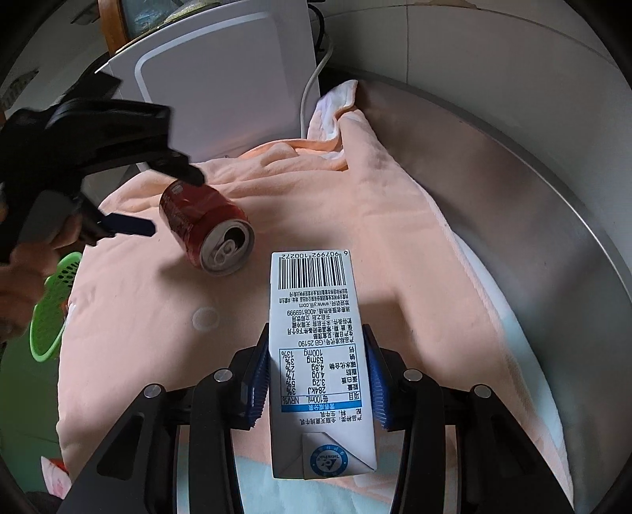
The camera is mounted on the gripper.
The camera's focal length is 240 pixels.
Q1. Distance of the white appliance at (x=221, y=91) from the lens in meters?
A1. 0.23 m

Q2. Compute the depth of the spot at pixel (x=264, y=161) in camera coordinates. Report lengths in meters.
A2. 0.25 m

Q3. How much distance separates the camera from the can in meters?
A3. 0.16 m

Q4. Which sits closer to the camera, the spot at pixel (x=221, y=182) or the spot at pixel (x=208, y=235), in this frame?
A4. The spot at pixel (x=208, y=235)

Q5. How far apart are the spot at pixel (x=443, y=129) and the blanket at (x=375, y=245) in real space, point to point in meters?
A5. 0.12 m

